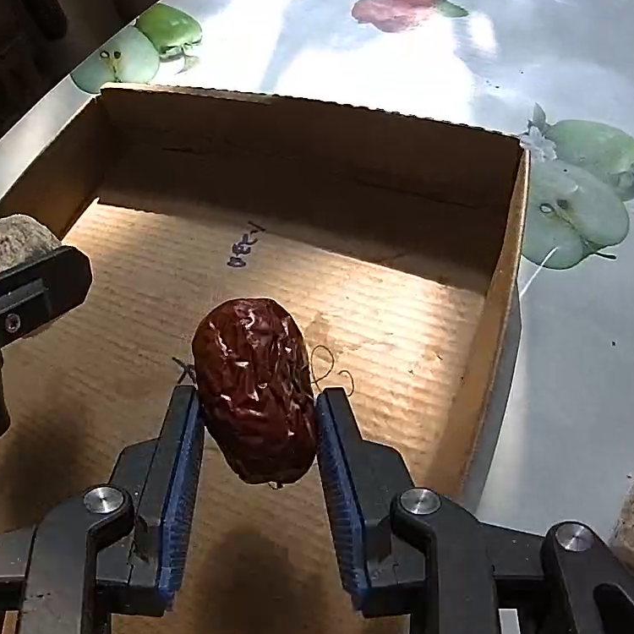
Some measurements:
If the picture stays fixed, which way must the frame move to put the cake in the centre, right or left? left
Should a planner that only sees the left half of the picture be able to grasp the cake? yes
Trimming the image upward from its lower edge, which of the cake or the wrinkled dark red date is the last to be trimmed off? the cake
